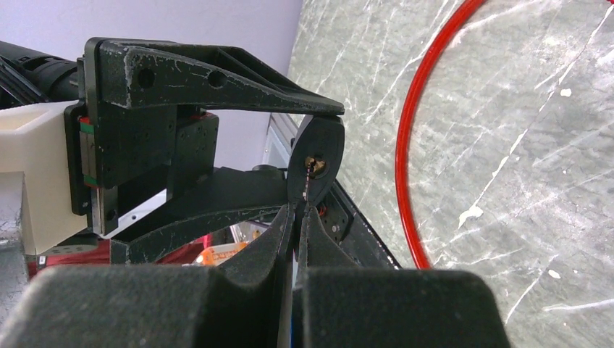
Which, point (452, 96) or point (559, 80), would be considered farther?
point (452, 96)

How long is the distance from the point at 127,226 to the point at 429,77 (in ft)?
1.07

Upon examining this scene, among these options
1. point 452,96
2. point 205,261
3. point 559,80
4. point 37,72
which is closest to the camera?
point 37,72

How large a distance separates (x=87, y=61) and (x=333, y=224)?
1.473 ft

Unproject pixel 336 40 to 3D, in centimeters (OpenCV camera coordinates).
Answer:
(3.9, -21.7, 51.6)

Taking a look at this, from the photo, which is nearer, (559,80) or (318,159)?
(318,159)

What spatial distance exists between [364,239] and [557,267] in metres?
0.25

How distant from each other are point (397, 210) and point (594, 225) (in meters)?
0.20

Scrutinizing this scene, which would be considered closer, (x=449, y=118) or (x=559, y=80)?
(x=559, y=80)

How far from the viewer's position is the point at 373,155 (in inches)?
17.53

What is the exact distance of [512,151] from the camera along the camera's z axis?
275 millimetres

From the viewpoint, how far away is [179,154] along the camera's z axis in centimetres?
17.9

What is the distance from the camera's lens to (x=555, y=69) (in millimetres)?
243

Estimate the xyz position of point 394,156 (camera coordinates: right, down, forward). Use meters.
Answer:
(0.106, -0.020, 0.407)

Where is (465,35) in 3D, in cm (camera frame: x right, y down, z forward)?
(15.2, -13.6, 31.1)

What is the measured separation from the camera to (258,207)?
18.9 cm

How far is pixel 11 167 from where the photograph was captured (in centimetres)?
10.5

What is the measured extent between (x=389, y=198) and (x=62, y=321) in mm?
408

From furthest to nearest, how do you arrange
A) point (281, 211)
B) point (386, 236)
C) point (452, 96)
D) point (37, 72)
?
point (386, 236), point (452, 96), point (37, 72), point (281, 211)

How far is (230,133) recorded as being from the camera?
30.17 inches

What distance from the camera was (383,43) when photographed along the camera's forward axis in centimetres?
41.8

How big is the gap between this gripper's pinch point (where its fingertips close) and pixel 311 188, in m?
0.04

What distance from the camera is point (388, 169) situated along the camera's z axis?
1.369 feet

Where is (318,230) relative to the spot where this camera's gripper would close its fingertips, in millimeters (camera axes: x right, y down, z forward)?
(8, 1, -41)

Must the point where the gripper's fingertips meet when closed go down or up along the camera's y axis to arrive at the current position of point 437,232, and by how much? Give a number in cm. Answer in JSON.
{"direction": "down", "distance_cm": 4.8}

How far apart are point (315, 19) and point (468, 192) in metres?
0.43

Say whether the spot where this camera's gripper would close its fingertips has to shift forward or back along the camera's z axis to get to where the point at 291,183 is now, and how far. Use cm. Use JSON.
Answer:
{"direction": "forward", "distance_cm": 4.3}
